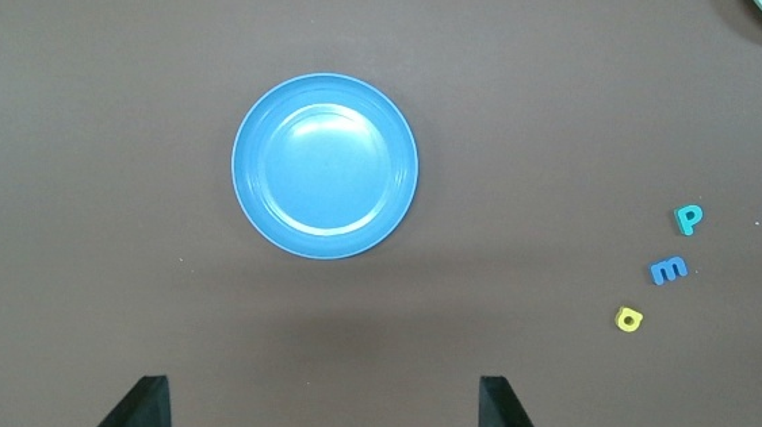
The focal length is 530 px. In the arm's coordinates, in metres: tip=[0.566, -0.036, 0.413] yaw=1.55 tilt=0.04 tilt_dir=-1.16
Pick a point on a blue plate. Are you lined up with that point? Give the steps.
Blue plate: pixel (325, 165)
Where the gripper would land: (365, 206)
Error right in the image ≈ -0.043 m
Error up in the image ≈ 0.045 m
Image right, in the arm's axes = (cos(yaw), sin(yaw)) = (cos(1.55), sin(1.55)) = (0.021, 1.000)
Image up, in the arm's axes = (-sin(yaw), cos(yaw)) = (-1.000, 0.021)
Move = error right × image right + error up × image up = -0.043 × (0.021, 1.000) + 0.045 × (-1.000, 0.021) = (-0.046, -0.042) m
New position = tip + move = (0.566, -0.036) + (-0.046, -0.042) = (0.520, -0.078) m
Length of the move = √((-0.046)² + (-0.042)²) = 0.062 m
Lined up (within 0.02 m)? 0.062 ≥ 0.02, so no
